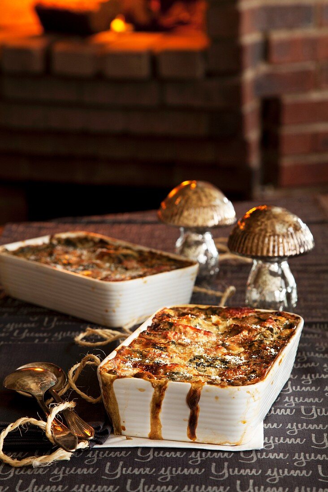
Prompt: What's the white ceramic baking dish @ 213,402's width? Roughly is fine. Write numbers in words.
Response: Fifteen centimetres

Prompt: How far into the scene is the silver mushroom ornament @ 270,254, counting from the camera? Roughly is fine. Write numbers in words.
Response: One hundred two centimetres

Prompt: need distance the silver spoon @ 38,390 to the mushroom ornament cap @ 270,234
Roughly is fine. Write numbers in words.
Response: Thirty centimetres

